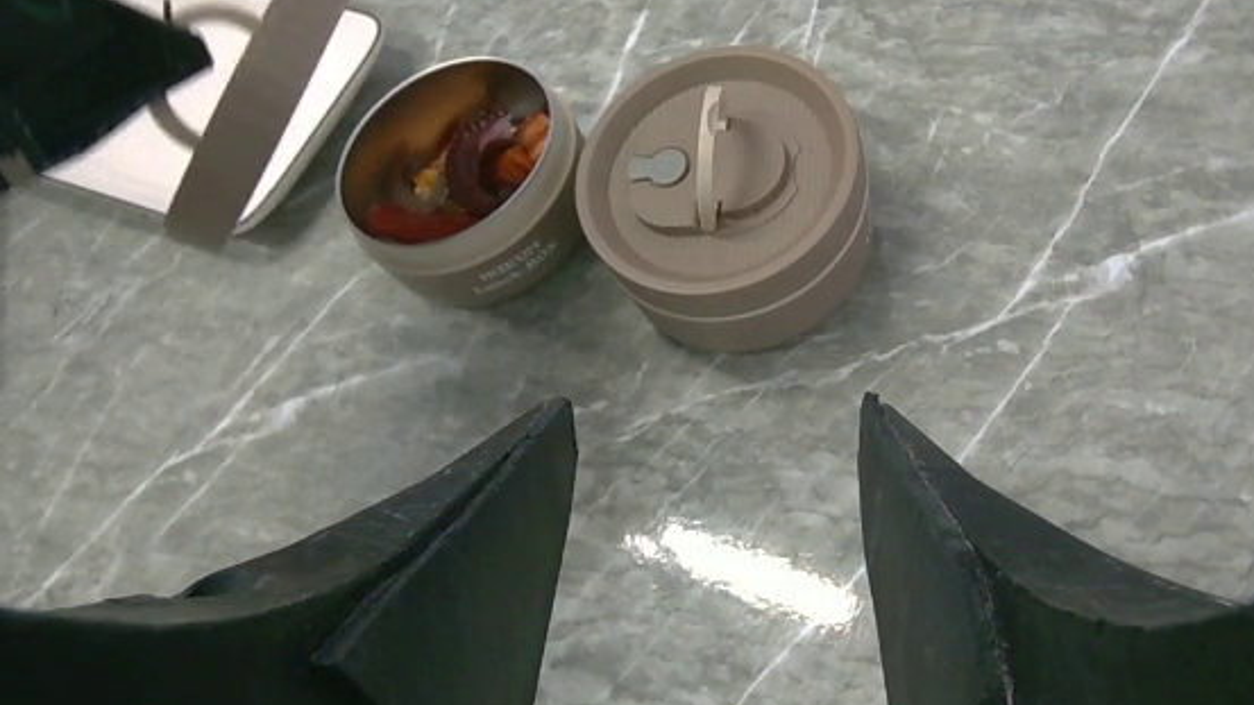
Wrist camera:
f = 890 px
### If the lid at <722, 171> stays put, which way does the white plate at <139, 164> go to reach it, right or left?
right

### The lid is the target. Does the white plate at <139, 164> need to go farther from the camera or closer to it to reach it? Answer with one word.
closer

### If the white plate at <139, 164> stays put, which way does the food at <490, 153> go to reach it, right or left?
left

